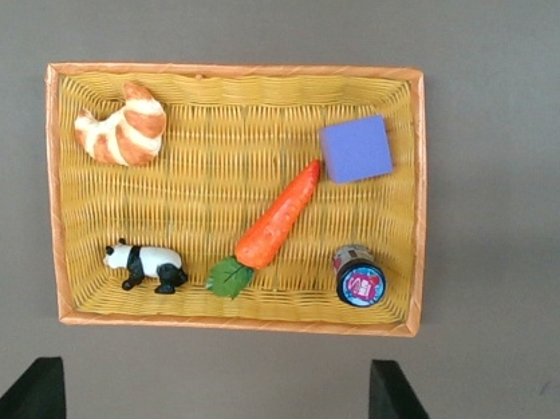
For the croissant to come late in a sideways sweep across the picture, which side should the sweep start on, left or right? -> right
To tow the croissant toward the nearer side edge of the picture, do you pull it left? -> yes
